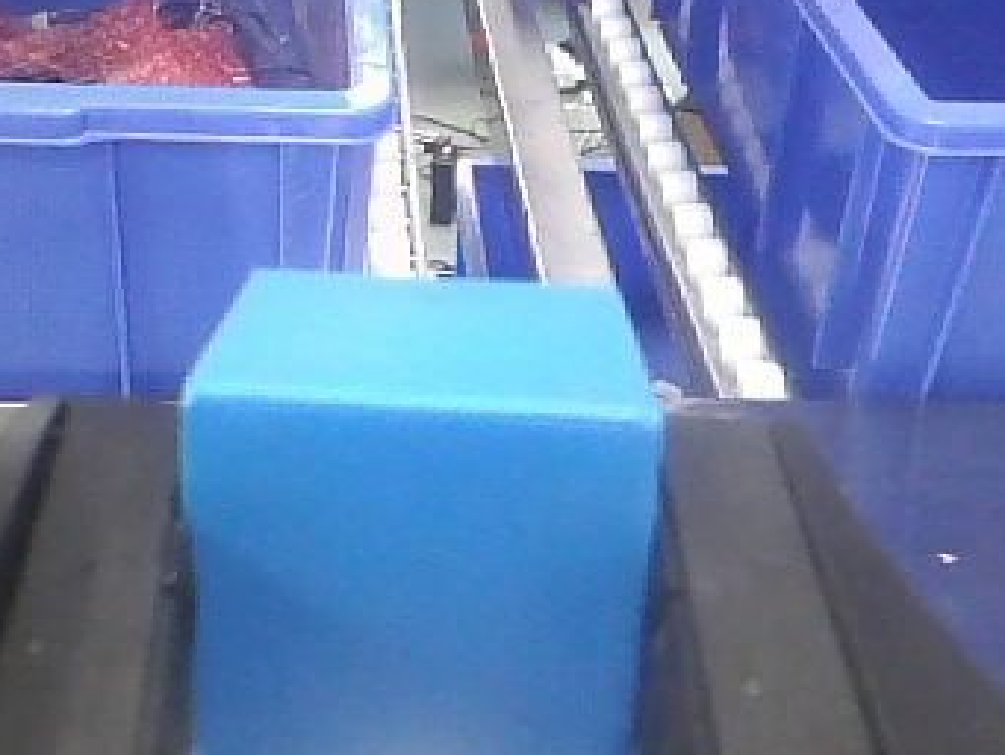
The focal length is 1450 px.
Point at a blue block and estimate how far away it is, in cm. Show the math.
Location: (417, 561)
Opposite edges: (192, 539), (646, 565)
Size in the image = √((646 - 192)² + (565 - 539)²) = 455 px
Real size ≈ 3.2 cm
Depth = focal length · real size / size in the image = 1450 · 3.2 / 455 = 10.2 cm
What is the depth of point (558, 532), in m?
0.101
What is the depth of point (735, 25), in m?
0.795
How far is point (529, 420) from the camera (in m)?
0.097
